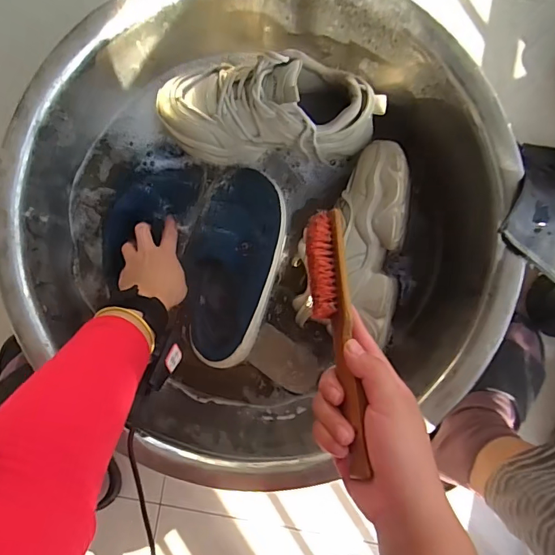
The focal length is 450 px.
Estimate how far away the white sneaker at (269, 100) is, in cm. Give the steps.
Edges: (155, 108), (387, 101)
True size across the view ~ 28.2 cm
Size in the image = sqrt((387 - 155)**2 + (108 - 101)**2) = 232 px
Depth = focal length * true size / size in the image = 450 * 28.2 / 232 = 54.7 cm
